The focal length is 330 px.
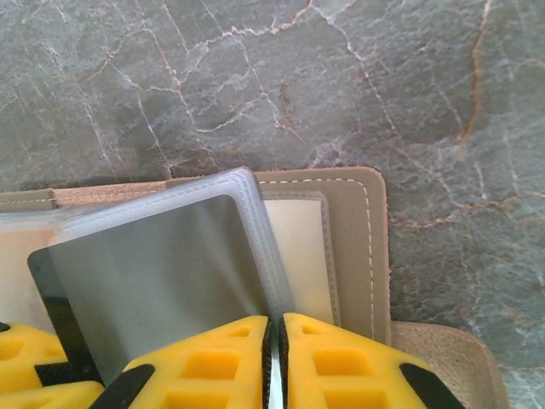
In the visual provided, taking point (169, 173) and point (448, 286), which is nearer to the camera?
point (448, 286)

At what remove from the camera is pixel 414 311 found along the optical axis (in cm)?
8.3

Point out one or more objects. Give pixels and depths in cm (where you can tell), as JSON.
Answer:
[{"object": "clear sleeve", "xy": [171, 273]}, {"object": "dark credit card", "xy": [51, 294], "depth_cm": 10.4}]

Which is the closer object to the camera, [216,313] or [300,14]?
[300,14]

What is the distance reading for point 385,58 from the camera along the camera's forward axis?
0.228 feet

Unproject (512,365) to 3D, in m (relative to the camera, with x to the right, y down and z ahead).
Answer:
(0.056, 0.039, 0.078)

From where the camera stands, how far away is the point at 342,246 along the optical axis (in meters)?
0.084

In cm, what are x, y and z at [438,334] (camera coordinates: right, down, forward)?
(4.0, 3.3, 8.2)

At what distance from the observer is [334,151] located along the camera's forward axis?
7.9 cm

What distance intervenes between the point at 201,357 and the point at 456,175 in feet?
0.217

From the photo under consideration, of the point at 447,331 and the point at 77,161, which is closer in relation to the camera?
the point at 447,331

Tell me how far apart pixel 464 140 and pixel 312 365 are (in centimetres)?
5.5

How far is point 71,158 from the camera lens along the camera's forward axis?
11.3 centimetres

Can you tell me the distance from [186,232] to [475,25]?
0.081 meters

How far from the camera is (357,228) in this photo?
8.2 cm

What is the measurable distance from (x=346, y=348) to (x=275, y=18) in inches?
2.92

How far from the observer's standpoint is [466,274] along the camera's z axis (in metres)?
0.076

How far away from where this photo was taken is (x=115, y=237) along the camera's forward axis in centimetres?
9.7
